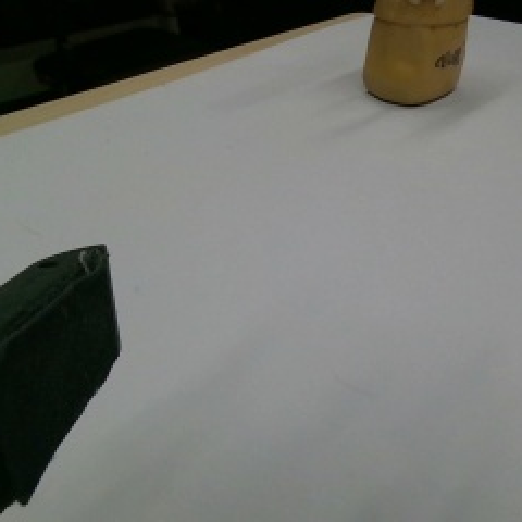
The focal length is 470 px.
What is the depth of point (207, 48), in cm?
122.0
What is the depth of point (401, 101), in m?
0.374
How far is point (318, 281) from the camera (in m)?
0.225
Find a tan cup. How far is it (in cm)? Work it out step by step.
Location: (416, 48)
Edges: (370, 41), (463, 57)
Size in pixels = sqrt((463 - 370)^2 + (57 - 41)^2) = 94 px
Physical size: about 7.3 cm
Depth = focal length * physical size / size in pixels = 470 * 7.3 / 94 = 36.5 cm
